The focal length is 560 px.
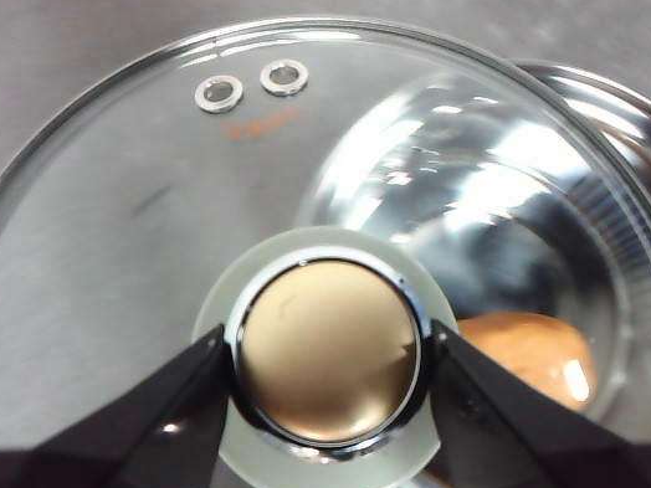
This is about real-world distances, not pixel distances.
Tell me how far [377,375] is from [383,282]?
0.73 inches

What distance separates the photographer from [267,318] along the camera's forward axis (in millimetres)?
114

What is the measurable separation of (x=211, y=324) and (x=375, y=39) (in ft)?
0.389

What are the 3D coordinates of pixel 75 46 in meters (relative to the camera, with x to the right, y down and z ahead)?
(-0.192, -0.152, 0.432)

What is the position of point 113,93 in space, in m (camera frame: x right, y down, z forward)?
(-0.071, -0.051, 0.189)

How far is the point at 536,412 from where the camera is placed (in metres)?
0.088

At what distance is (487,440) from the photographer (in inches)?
3.61

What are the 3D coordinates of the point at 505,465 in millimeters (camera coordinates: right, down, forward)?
(27, 33, 86)

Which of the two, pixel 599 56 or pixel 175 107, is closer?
pixel 175 107

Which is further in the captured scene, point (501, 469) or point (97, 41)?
point (97, 41)

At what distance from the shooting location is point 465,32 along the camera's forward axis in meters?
0.459

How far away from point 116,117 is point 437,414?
14.1 centimetres

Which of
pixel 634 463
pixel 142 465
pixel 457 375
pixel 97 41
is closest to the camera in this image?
pixel 634 463

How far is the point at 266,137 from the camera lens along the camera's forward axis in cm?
19.1

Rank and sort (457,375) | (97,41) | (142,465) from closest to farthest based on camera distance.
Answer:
1. (142,465)
2. (457,375)
3. (97,41)

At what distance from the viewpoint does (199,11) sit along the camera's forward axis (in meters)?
0.447

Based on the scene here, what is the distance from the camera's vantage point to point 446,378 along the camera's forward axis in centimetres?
10.9

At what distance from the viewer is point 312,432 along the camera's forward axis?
4.30 inches

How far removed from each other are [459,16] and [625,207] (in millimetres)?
334

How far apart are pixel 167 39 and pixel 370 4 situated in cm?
16.7

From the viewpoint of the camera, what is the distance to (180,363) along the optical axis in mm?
108

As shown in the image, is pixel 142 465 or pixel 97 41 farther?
pixel 97 41

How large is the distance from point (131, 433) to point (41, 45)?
43.4cm
